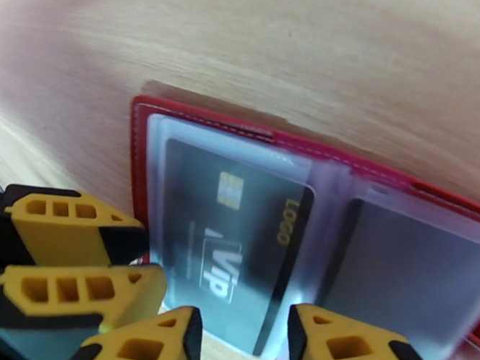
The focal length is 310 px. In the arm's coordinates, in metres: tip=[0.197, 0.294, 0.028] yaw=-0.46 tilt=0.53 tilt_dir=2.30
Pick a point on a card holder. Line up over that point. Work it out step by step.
Card holder: at (265, 220)
Going straight down, the gripper lands at: (270, 291)
Offset right in the image ≈ -0.002 m
Offset up in the image ≈ 0.029 m
Image right, in the arm's axes = (cos(yaw), sin(yaw)) = (cos(-0.46), sin(-0.46)) = (0.896, -0.444)
Image up, in the arm's axes = (-sin(yaw), cos(yaw)) = (0.444, 0.896)
Move = offset right · image right + offset up · image up = -0.002 · (0.896, -0.444) + 0.029 · (0.444, 0.896) = (0.011, 0.027) m
New position = tip + move = (0.197, 0.294) + (0.011, 0.027) = (0.208, 0.321) m
Length of the move = √(0.011² + 0.027²) = 0.029 m
Lined up before moving (within 0.02 m)? 0.029 ≥ 0.02, so no
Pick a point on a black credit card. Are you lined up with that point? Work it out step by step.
Black credit card: at (235, 218)
Going straight down, the gripper lands at: (270, 291)
Offset right in the image ≈ -0.013 m
Offset up in the image ≈ 0.027 m
Image right, in the arm's axes = (cos(yaw), sin(yaw)) = (cos(-0.46), sin(-0.46)) = (0.896, -0.444)
Image up, in the arm's axes = (-sin(yaw), cos(yaw)) = (0.444, 0.896)
Move = offset right · image right + offset up · image up = -0.013 · (0.896, -0.444) + 0.027 · (0.444, 0.896) = (0.000, 0.030) m
New position = tip + move = (0.197, 0.294) + (0.000, 0.030) = (0.197, 0.324) m
Length of the move = √(0.000² + 0.030²) = 0.030 m
Lined up (within 0.02 m)? 0.030 ≥ 0.02, so no
